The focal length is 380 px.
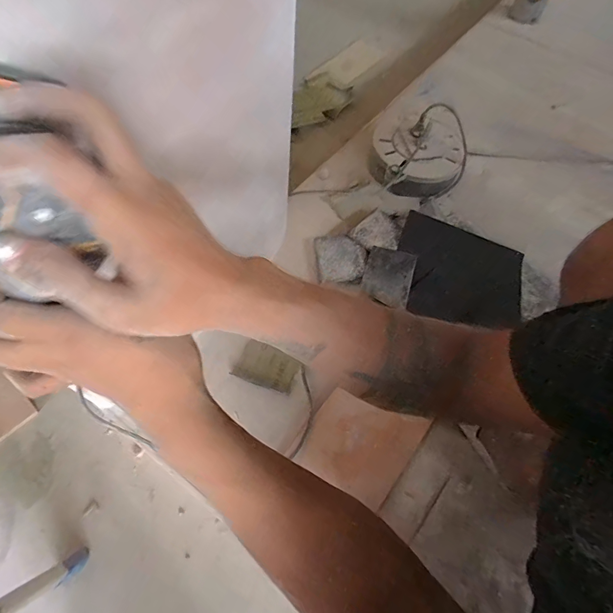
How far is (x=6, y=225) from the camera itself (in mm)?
186

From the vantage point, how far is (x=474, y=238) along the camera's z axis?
0.819 m

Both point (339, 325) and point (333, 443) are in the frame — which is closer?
point (339, 325)

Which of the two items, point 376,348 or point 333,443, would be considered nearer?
point 376,348

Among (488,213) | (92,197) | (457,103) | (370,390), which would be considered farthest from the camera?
(457,103)

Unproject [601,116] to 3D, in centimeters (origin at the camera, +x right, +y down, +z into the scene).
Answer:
(93.1, -60.1, 119.5)

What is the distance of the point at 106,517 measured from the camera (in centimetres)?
66.7

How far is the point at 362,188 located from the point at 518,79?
0.677m

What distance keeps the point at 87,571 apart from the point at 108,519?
76 mm

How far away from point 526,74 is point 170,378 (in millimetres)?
1364

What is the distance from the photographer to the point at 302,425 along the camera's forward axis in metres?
0.627

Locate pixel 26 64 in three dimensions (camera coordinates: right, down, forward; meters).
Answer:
(-0.186, -0.161, 0.251)

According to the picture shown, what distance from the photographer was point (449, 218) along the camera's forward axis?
2.914ft

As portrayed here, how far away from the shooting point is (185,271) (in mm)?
223

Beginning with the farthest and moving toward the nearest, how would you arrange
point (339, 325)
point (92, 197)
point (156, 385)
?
1. point (339, 325)
2. point (156, 385)
3. point (92, 197)

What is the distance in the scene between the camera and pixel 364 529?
0.992ft

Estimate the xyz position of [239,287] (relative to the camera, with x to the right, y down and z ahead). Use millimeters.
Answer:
(-44, -13, 248)

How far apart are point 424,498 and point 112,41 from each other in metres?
0.690

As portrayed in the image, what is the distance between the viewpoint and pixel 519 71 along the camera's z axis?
114.0 cm

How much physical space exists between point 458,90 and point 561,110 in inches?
12.52

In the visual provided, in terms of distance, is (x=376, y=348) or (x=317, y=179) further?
(x=317, y=179)

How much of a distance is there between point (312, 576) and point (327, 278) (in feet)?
1.827

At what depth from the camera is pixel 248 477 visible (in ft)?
0.877
